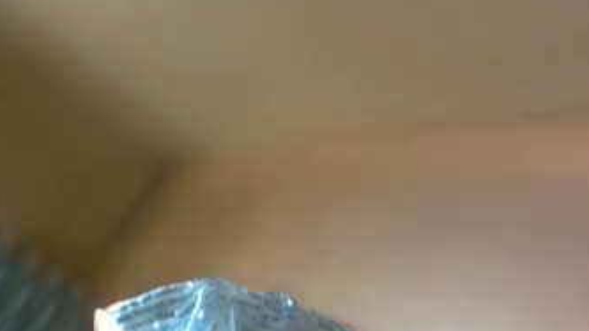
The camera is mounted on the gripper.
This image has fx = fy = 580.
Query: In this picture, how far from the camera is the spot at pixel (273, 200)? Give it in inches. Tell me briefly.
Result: 24.0 inches, roughly.
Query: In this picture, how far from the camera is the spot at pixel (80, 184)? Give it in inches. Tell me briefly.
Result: 30.1 inches, roughly.
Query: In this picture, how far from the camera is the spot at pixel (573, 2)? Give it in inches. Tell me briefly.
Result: 13.7 inches, roughly.
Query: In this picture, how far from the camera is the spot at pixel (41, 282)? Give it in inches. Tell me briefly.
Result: 16.4 inches, roughly.
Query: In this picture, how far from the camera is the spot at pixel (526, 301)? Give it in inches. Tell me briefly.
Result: 14.7 inches, roughly.
